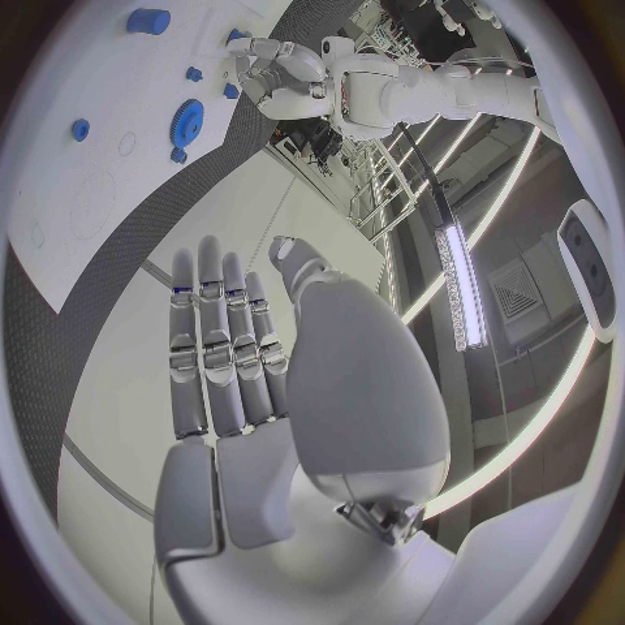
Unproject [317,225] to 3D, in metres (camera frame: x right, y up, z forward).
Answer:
(0.071, 0.466, 1.133)

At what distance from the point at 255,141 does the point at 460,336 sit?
2.798ft

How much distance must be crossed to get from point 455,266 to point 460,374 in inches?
66.81

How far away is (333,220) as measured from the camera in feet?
3.739

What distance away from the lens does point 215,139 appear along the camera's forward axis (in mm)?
255

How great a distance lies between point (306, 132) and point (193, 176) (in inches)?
59.68

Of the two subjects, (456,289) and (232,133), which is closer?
(232,133)

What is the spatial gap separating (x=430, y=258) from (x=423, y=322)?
713 mm

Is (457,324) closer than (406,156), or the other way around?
(457,324)

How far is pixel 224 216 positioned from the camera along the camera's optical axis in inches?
35.81

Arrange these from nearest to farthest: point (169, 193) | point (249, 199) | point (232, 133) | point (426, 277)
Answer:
point (169, 193)
point (232, 133)
point (249, 199)
point (426, 277)

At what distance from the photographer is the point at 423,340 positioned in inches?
77.79

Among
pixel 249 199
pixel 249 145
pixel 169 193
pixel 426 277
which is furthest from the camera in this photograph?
pixel 426 277

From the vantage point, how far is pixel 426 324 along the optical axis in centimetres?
199.2

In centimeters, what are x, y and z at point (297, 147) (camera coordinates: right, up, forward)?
(-9.0, 131.2, 146.4)

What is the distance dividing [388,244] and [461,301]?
2150 mm

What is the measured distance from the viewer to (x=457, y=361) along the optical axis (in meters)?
1.544

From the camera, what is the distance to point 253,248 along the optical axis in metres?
1.080

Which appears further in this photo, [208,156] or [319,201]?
[319,201]

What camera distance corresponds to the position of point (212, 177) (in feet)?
1.206

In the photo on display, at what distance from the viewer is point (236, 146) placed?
0.367 metres

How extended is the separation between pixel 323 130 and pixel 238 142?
4.591ft

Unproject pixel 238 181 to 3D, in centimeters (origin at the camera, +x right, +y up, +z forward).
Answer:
(-40.9, 63.3, 91.0)
